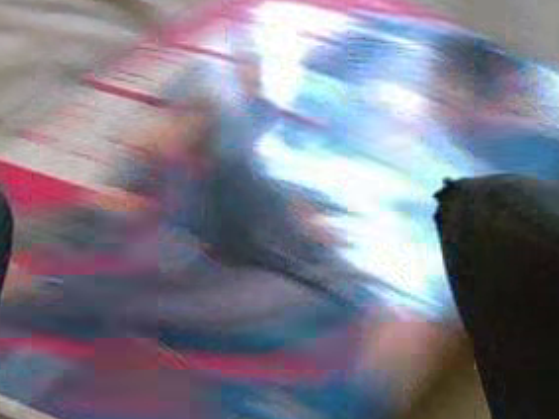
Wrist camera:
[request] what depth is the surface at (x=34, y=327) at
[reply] 19.6 cm
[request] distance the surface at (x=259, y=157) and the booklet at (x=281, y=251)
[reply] 3.7 cm
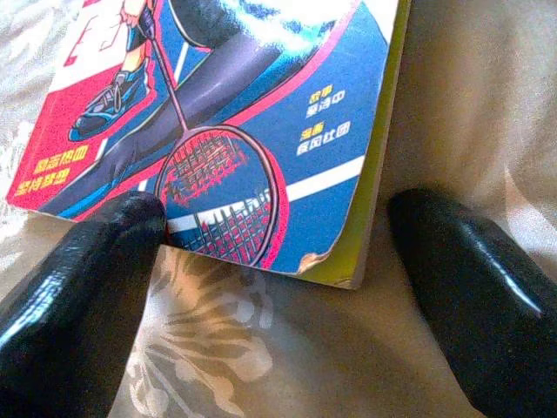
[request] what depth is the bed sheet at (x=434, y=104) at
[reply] 9.5 cm
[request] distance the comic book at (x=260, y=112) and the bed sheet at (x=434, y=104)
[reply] 4.8 cm
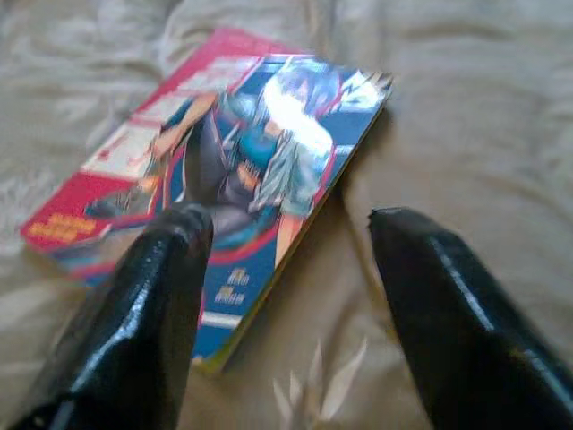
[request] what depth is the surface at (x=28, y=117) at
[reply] 25.3 cm
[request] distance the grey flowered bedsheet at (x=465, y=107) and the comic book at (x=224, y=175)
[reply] 16.4 cm
